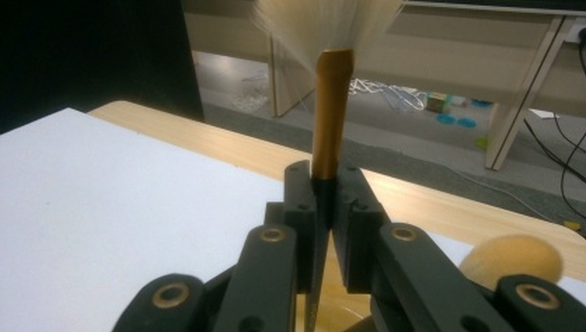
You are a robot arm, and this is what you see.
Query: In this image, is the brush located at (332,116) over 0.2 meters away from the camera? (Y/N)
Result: N
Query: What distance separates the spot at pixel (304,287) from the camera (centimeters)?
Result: Roughly 8.1 centimeters from the viewpoint.
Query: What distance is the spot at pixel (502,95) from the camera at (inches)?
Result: Estimated at 52.6 inches.
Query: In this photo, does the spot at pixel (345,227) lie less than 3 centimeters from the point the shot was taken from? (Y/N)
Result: N
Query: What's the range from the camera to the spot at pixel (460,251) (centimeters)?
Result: Depth: 29.7 centimeters.
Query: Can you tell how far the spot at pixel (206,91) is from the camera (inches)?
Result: 89.4 inches.
